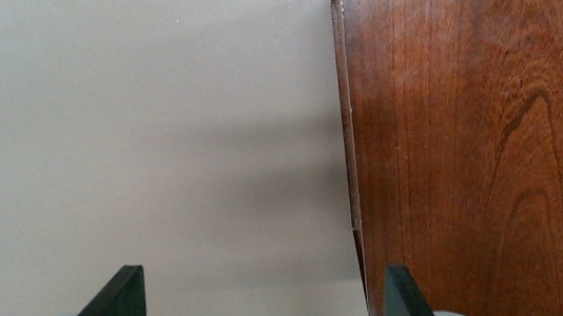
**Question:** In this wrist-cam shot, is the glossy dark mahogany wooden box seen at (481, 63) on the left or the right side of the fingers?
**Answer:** Right

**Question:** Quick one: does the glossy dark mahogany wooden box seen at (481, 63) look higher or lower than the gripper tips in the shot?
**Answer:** Higher

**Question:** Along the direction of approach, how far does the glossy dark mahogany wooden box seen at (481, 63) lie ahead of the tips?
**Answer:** 17.9 cm

